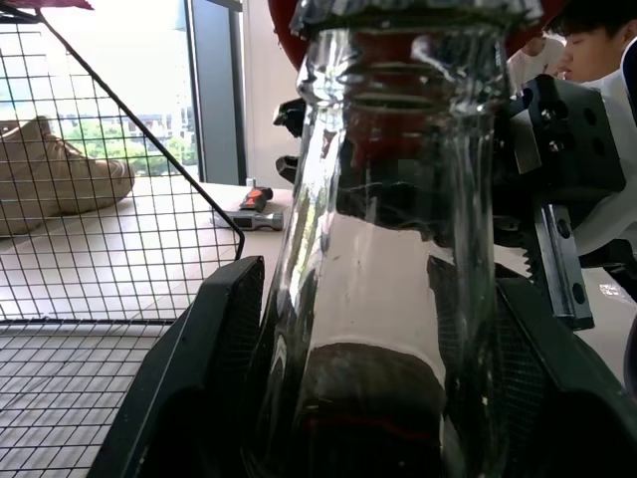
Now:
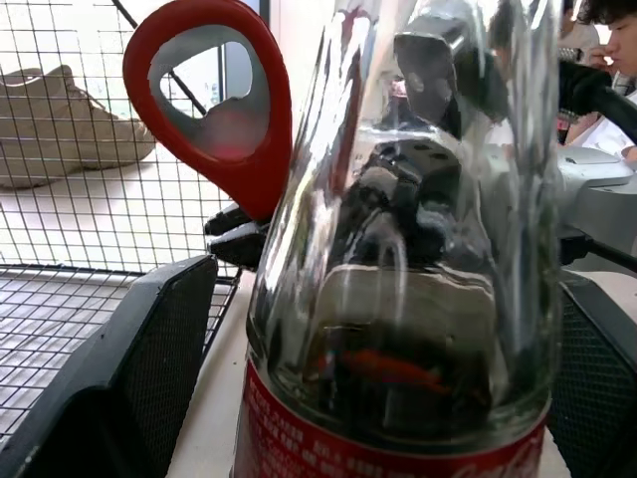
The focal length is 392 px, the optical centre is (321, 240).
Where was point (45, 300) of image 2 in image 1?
[34, 358]
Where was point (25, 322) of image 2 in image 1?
[15, 383]
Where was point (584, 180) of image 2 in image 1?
hidden
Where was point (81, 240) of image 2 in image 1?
[66, 292]
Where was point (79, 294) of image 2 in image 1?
[68, 349]
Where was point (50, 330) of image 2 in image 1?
[41, 389]
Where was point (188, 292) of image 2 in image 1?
on the gripper
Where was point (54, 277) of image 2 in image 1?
[41, 333]
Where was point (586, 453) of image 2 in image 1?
on the gripper
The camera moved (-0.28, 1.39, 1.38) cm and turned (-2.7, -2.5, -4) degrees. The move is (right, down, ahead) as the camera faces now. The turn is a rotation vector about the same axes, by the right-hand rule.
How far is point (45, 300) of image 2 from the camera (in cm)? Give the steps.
Match in image 1: (34, 358)
Lens distortion: too large to triangulate
Depth by eye: about 24.6 cm
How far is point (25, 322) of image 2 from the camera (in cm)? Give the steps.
Match in image 1: (15, 383)
Lens distortion: too large to triangulate
Depth by eye: about 22.7 cm
